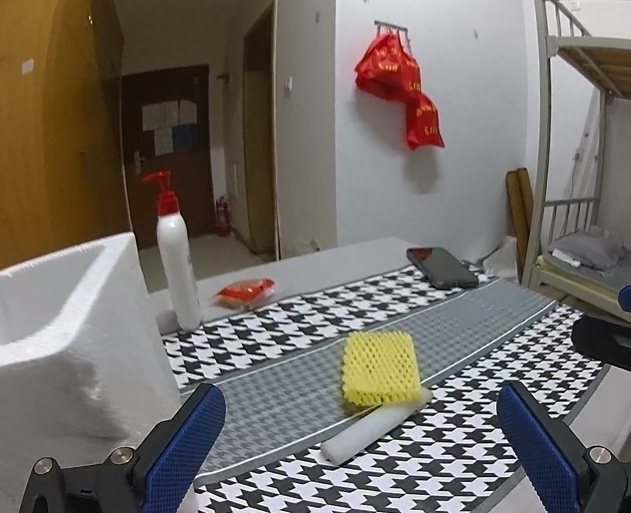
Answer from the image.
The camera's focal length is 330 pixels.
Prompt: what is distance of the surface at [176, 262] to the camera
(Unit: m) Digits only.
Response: 0.37

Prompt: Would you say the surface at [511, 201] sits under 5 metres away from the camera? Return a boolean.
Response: True

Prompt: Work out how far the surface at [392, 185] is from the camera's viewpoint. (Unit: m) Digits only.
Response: 1.59

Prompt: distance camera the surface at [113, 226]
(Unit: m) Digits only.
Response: 2.42

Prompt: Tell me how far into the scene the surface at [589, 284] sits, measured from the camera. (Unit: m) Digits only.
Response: 1.03

